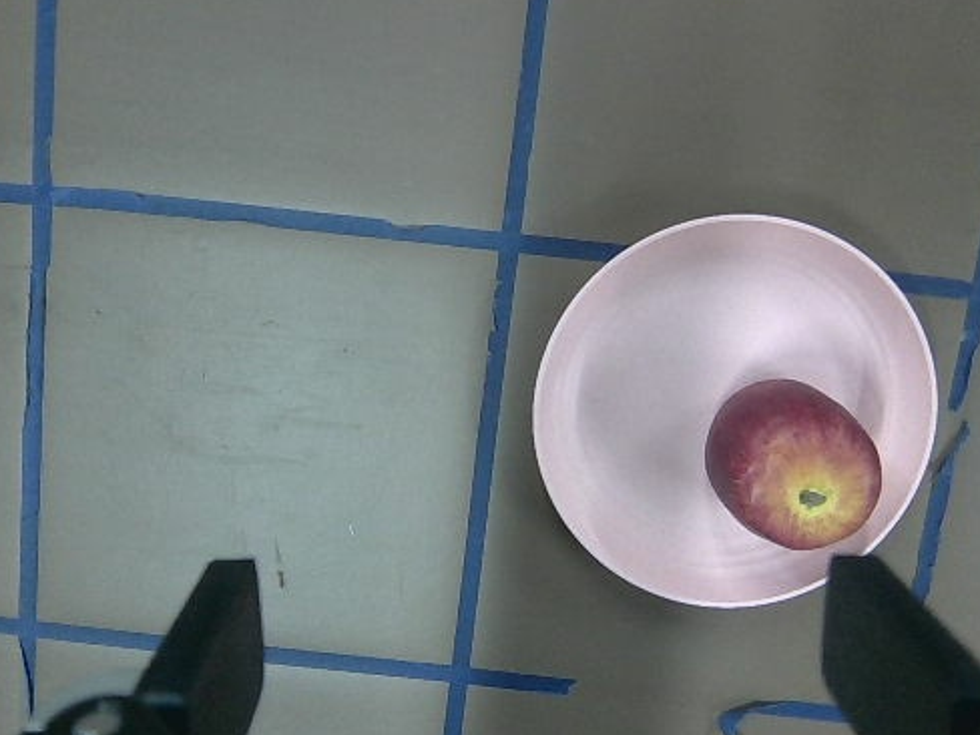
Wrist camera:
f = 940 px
Can you tell me whether the plate at [639, 376] or the apple is smaller in real life?

the apple

Taking the apple as reference, does the plate at [639, 376] lie to the right or left of it in the picture?

left

